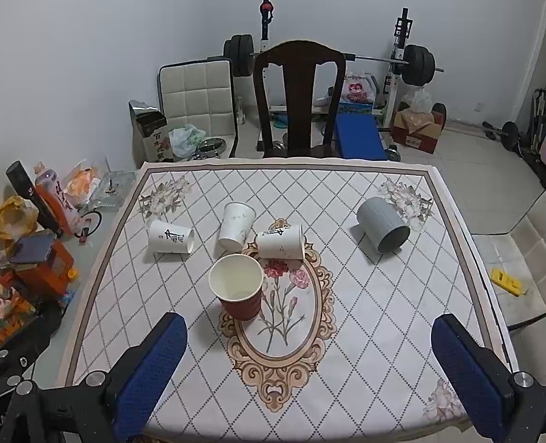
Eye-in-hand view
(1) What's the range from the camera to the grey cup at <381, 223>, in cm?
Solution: It's about 57.9 cm away.
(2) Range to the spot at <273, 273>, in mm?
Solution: Somewhere near 603 mm.
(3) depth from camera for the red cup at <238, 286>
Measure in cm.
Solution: Maybe 48.0 cm.
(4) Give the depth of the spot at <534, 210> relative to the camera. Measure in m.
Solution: Maybe 0.836 m.
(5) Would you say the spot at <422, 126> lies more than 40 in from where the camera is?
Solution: Yes
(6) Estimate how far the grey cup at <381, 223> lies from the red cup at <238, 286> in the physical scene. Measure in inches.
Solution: About 12.4 in, straight-line.
